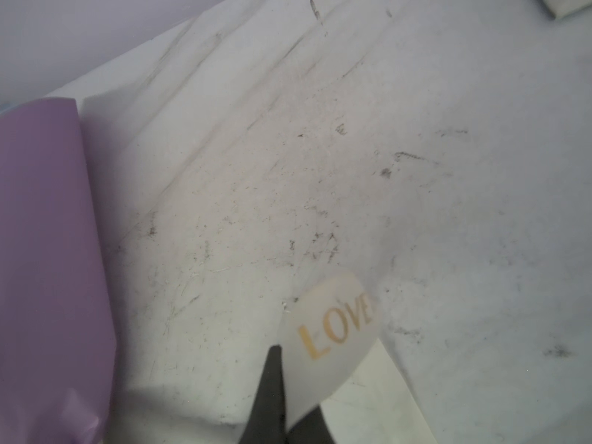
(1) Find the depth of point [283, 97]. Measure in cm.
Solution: About 25.1 cm from the camera.
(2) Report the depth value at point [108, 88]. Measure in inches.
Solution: It's about 13.0 in away.
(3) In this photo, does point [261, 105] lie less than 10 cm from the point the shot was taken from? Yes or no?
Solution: no
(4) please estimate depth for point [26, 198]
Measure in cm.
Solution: Somewhere near 18.3 cm.
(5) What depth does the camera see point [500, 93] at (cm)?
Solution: I'd say 19.9 cm.
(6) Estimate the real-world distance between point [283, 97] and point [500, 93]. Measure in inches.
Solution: roughly 7.1 in
